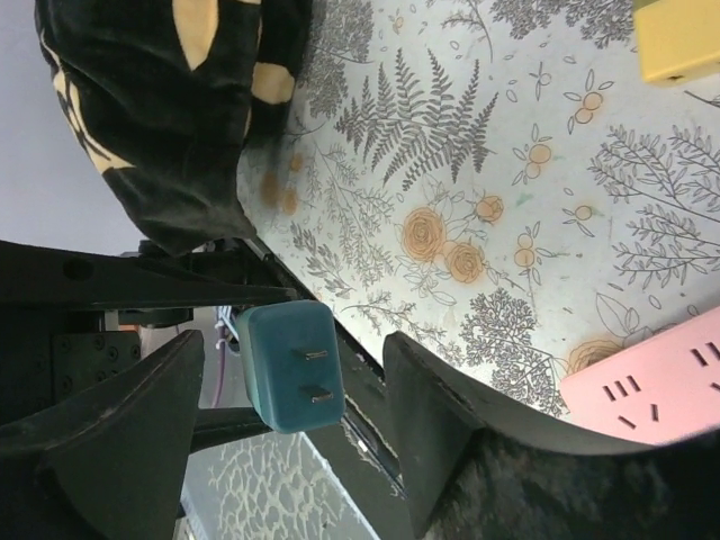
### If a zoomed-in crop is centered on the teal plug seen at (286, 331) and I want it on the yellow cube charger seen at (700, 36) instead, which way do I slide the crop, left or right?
right

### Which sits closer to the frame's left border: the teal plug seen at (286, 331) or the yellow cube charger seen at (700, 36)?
the teal plug

